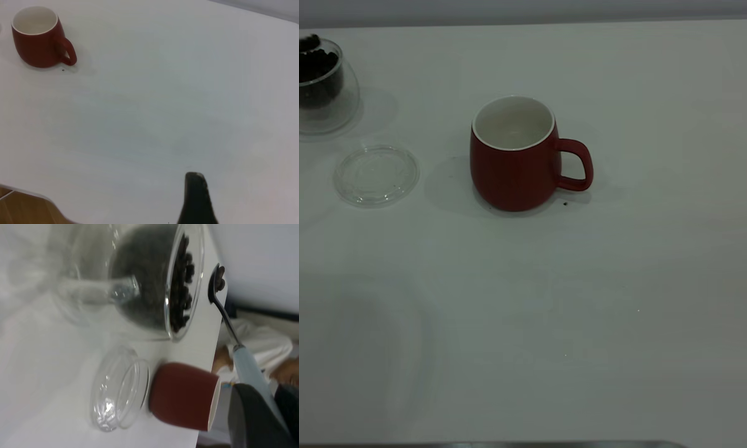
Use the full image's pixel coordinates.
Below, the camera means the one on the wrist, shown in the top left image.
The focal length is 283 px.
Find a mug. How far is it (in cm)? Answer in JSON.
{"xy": [40, 40], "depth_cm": 50.6}
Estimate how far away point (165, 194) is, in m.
0.462
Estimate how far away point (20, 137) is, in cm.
49.0
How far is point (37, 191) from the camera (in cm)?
44.8
